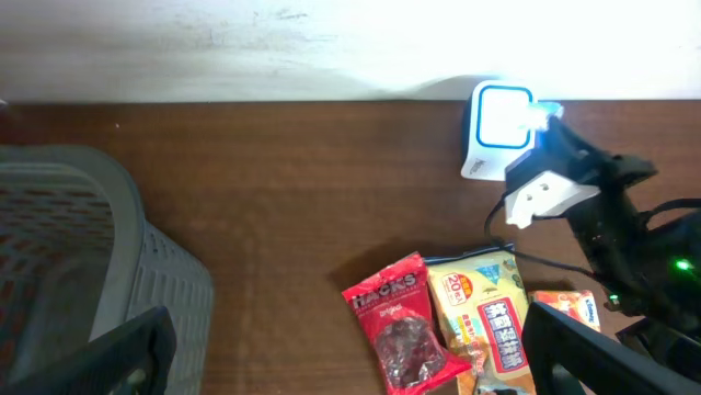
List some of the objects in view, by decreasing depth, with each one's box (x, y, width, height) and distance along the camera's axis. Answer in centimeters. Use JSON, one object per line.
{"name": "gray plastic basket", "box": [0, 146, 214, 248], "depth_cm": 48.3}
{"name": "orange white small box", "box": [529, 291, 71, 40], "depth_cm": 46.5}
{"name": "yellow snack package", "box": [426, 248, 110, 147], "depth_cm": 45.7}
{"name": "red snack bag", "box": [343, 253, 128, 142], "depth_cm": 45.7}

